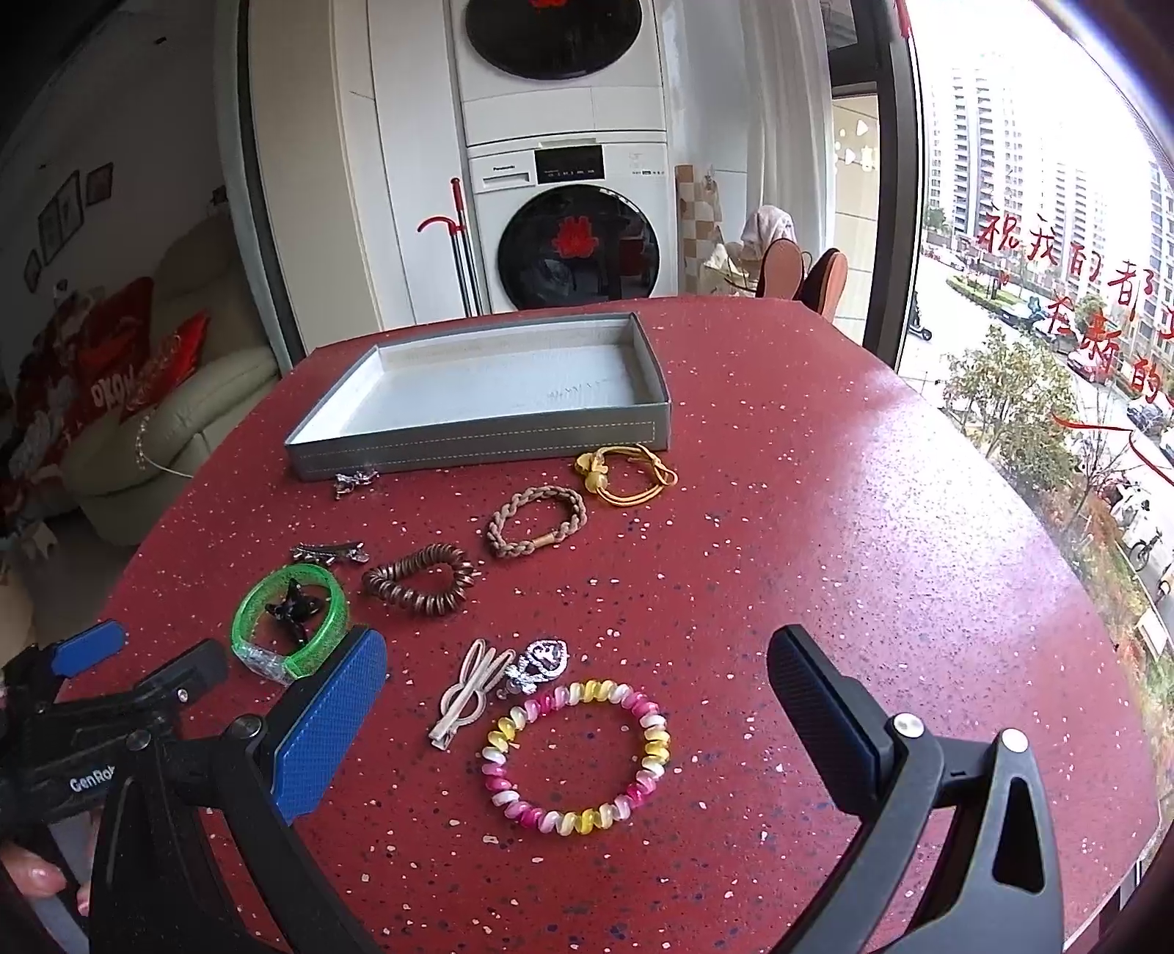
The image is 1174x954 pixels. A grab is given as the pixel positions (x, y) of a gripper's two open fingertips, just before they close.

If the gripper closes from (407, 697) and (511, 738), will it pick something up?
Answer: No

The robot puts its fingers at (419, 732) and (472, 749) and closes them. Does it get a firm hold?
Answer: Yes

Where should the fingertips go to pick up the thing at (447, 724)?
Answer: [[437, 708], [477, 726]]

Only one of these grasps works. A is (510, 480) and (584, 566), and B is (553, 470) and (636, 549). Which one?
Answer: A

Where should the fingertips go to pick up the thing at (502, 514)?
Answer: [[480, 547], [594, 506]]

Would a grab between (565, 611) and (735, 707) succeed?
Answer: No

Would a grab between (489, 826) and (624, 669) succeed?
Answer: Yes

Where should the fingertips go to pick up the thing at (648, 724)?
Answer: [[497, 671], [654, 813]]

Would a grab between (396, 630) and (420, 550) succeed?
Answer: Yes

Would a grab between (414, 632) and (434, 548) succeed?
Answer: Yes

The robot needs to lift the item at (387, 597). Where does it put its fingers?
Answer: [[420, 649], [423, 539]]

